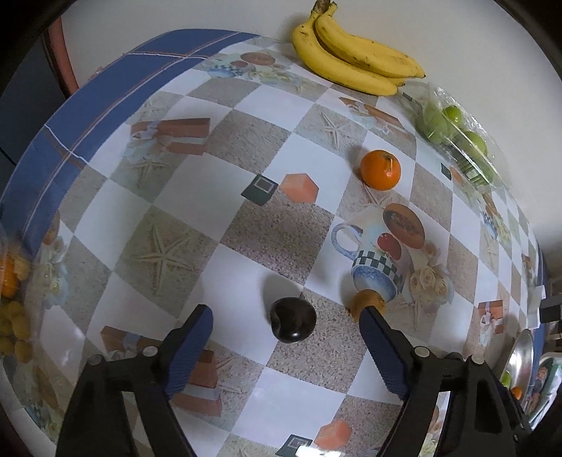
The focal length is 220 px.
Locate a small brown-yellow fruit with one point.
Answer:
[367, 301]

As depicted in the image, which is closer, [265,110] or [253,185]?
[253,185]

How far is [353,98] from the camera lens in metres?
0.224

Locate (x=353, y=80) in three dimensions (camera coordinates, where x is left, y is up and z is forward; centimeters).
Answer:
(-9.2, 22.3, 21.5)

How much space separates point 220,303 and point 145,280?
0.191 ft

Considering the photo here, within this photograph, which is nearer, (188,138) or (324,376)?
(324,376)

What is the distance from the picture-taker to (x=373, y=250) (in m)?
0.165

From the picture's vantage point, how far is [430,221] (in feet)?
0.612

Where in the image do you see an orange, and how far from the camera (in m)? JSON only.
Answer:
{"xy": [380, 169], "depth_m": 0.157}

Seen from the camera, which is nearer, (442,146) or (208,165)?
(208,165)

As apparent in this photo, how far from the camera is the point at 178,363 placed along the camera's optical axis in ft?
0.215

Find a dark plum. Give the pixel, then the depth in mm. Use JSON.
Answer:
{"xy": [292, 320], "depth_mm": 119}

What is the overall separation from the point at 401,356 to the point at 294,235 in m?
0.111

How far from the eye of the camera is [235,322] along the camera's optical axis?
0.134 metres

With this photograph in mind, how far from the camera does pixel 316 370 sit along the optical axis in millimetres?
133

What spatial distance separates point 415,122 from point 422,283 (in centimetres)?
24.5

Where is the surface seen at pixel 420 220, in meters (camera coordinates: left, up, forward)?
(-0.135, 0.027, 0.184)

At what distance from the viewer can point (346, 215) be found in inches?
6.67

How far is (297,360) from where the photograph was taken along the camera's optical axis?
13.4cm

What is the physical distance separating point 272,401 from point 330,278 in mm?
100
